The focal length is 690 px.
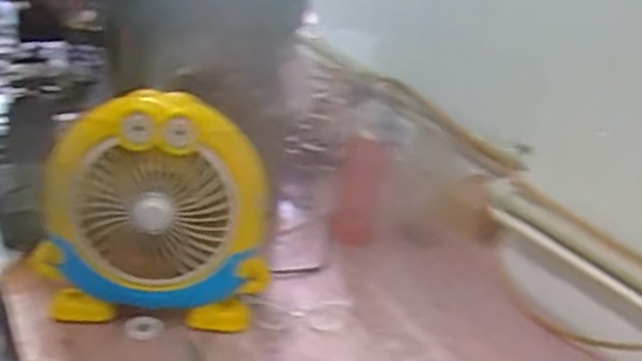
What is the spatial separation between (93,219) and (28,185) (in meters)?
0.242

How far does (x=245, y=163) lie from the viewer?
2.752ft

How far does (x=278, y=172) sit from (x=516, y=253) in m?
0.421

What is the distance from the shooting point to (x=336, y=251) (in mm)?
1045

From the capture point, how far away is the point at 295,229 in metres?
1.111

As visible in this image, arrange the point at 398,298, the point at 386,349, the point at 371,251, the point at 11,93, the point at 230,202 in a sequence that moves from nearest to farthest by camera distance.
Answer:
the point at 230,202 < the point at 386,349 < the point at 398,298 < the point at 371,251 < the point at 11,93

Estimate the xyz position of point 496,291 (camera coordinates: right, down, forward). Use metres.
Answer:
(0.252, 0.159, 0.989)

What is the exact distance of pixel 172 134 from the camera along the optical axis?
739 millimetres

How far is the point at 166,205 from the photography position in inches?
29.62

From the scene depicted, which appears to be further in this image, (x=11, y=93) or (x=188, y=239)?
(x=11, y=93)

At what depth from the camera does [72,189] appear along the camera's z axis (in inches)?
33.65

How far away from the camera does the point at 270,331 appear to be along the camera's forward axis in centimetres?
84.5

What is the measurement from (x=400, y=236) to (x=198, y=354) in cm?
40.8

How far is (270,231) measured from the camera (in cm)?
112.1

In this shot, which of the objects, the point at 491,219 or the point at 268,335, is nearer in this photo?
the point at 268,335

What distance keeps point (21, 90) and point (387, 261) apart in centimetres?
70.0

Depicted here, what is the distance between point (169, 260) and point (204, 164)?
127 millimetres

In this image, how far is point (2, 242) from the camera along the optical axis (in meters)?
0.928

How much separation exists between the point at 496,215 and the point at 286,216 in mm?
335

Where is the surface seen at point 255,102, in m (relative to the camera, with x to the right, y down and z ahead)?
(-0.094, -0.112, 0.989)

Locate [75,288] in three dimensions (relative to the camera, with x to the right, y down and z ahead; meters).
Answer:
(-0.289, 0.128, 0.809)

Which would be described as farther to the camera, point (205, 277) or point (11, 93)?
point (11, 93)

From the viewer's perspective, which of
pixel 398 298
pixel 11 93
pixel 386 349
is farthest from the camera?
pixel 11 93
